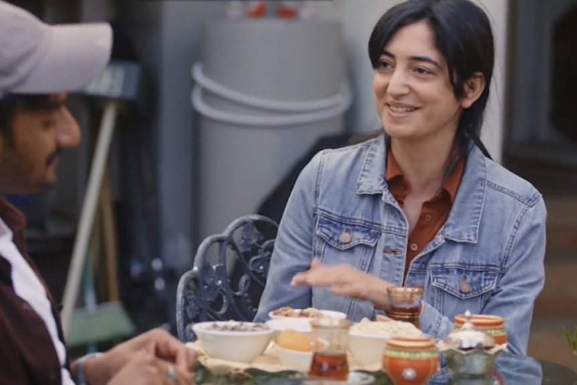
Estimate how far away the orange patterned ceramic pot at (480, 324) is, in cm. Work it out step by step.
Edge pixels: (454, 317), (507, 336)
Actual span ≈ 11.2 cm
Span in pixels = √((507 − 454)² + (336 − 317)²) = 56 px
Focal length ≈ 1750 px
Distance = focal length × actual span / span in pixels = 1750 × 11.2 / 56 = 350.0 cm
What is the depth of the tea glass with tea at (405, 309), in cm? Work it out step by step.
Edge pixels: (417, 287), (417, 328)
Actual span ≈ 8.4 cm
Span in pixels = 328 − 287 = 41 px
Distance = focal length × actual span / span in pixels = 1750 × 8.4 / 41 = 358.5 cm
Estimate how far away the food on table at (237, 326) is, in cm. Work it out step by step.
Edge pixels: (206, 327), (269, 327)
Actual span ≈ 12.5 cm
Span in pixels = 269 − 206 = 63 px
Distance = focal length × actual span / span in pixels = 1750 × 12.5 / 63 = 347.2 cm
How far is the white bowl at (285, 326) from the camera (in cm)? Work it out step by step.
Edge pixels: (270, 327), (309, 319)
Actual span ≈ 8.2 cm
Span in pixels = √((309 − 270)² + (327 − 319)²) = 40 px
Distance = focal length × actual span / span in pixels = 1750 × 8.2 / 40 = 358.7 cm
